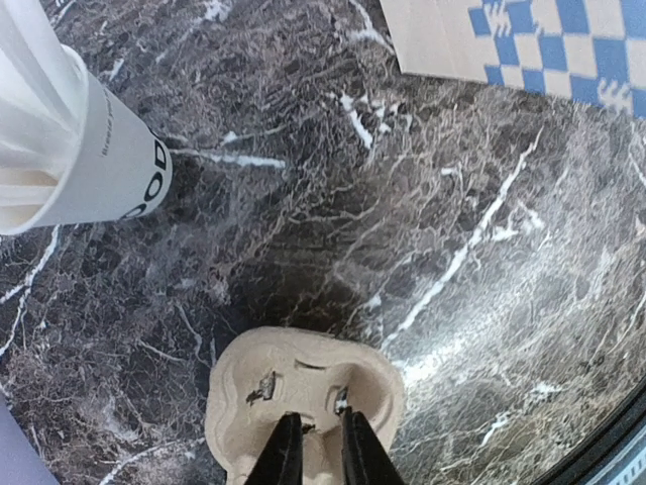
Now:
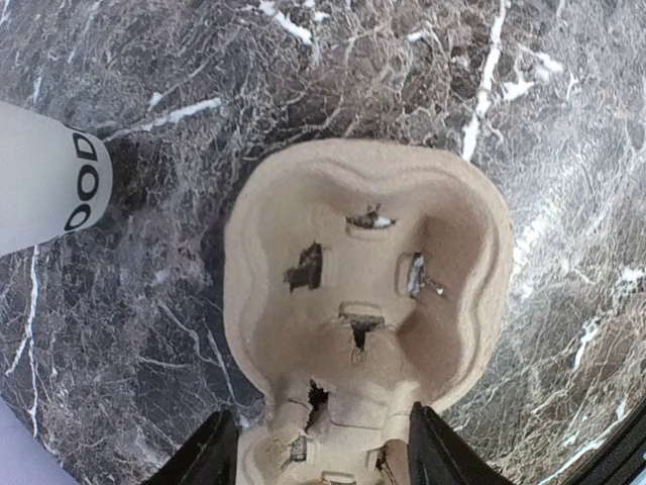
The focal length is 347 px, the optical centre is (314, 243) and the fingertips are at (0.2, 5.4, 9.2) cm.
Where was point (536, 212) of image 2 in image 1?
[486, 325]
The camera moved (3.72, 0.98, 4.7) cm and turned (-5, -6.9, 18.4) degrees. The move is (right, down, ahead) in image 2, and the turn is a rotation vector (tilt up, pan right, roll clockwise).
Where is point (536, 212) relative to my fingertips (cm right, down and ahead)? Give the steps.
In image 1: (486, 325)
Lens distortion: too large to triangulate
Depth by eye ≈ 14.5 cm
Right of the camera ≈ 10.8 cm
Down from the camera ≈ -1.5 cm
Offset = (right, down, depth) − fingertips = (10.8, -1.5, 14.5) − (0.2, 5.4, 9.2) = (10.6, -6.9, 5.3) cm
Between the fingers? no
